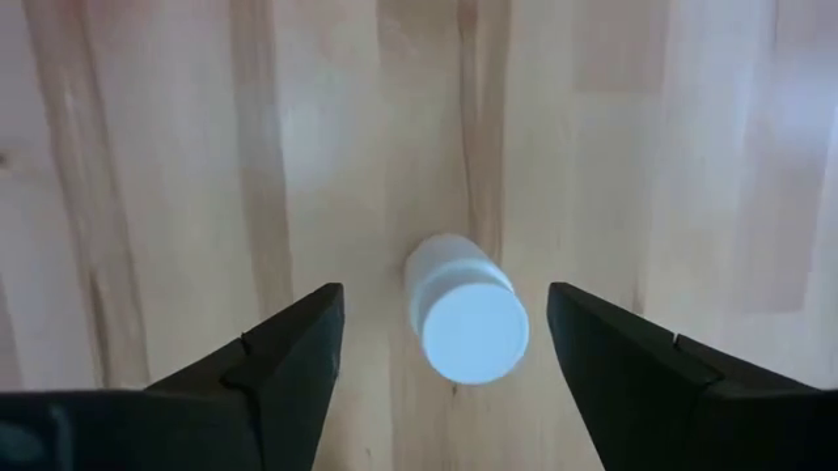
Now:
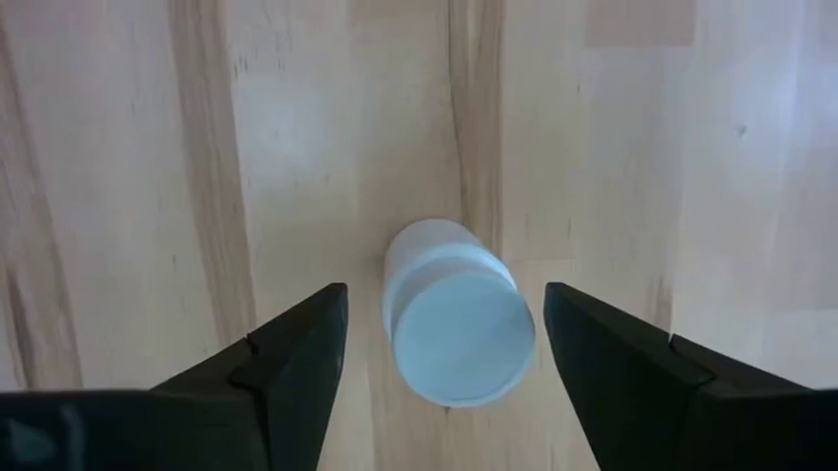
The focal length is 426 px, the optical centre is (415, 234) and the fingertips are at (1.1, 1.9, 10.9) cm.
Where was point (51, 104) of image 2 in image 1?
[133, 135]
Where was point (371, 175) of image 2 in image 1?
[395, 198]
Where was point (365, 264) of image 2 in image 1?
[389, 273]
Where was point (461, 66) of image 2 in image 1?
[471, 107]
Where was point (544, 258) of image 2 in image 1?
[538, 264]
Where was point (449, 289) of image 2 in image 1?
[463, 298]
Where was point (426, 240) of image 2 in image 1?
[440, 253]
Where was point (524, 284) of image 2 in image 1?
[521, 288]
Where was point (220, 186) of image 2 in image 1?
[269, 203]
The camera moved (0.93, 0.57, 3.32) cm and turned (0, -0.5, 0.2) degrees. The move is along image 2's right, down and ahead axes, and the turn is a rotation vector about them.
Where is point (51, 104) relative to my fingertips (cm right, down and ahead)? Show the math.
In image 1: (133, 135)
Lens distortion: small
Without the rotation = (133, 135) rotated by (0, 0.5, -0.2) degrees = (138, 137)
Parallax in x = 138 − 51 = 87 px
Pixels from centre = 138 − 415 = -277 px
Depth = (focal length × move right − pixels from centre × move ahead) ÷ parallax = (426 × 0.93 − (-277) × 3.32) ÷ 87 = (396.18 − (-919.64)) ÷ 87 = 1315.82 ÷ 87 = 15.1 cm
Right of the camera ≈ -13.1 cm
Down from the camera ≈ -4.7 cm
Offset = (right, down, depth) − fingertips = (-13.1, -4.7, 15.1) − (1.1, 1.9, 10.9) = (-14.2, -6.6, 4.2) cm
Between the fingers? no
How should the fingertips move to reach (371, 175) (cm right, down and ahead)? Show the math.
In image 1: (395, 198)
Lens distortion: small
Without the rotation = (395, 198) rotated by (0, 0.5, -0.2) degrees = (399, 198)
Parallax in x = 399 − 371 = 28 px
Pixels from centre = 399 − 415 = -16 px
Depth = (focal length × move right − pixels from centre × move ahead) ÷ parallax = (426 × 0.93 − (-16) × 3.32) ÷ 28 = (396.18 − (-53.12)) ÷ 28 = 449.3 ÷ 28 = 16.0 cm
Right of the camera = (x − centre x) × depth ÷ focal length = (371 − 415) × 16.0 ÷ 426 = -1.7 cm
Down from the camera = (y − centre y) × depth ÷ focal length = (175 − 234) × 16.0 ÷ 426 = -2.2 cm
Offset = (right, down, depth) − fingertips = (-1.7, -2.2, 16.0) − (1.1, 1.9, 10.9) = (-2.8, -4.1, 5.1) cm
Between the fingers? no
